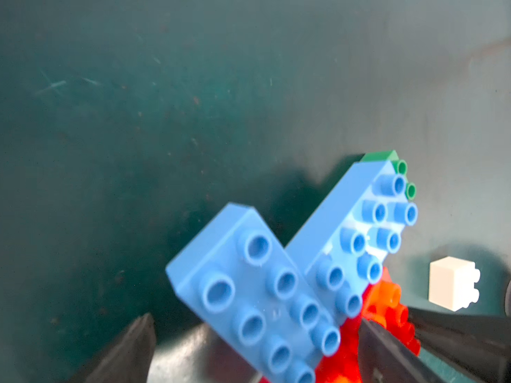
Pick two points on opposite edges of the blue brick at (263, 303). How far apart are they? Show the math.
Physical span ≈ 3.2 cm
Edge pixels: (226, 341), (298, 268)
Apparent span = √((298 − 226)² + (341 − 268)²) = 103 px
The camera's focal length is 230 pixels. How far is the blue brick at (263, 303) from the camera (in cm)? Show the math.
Depth = focal length × physical span / apparent span = 230 × 3.2 / 103 = 7.1 cm
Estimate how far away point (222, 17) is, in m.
0.101
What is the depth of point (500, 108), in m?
0.245
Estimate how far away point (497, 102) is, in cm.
24.1
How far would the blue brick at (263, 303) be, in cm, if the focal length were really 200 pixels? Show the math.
Depth = focal length × physical span / apparent span = 200 × 3.2 / 103 = 6.2 cm
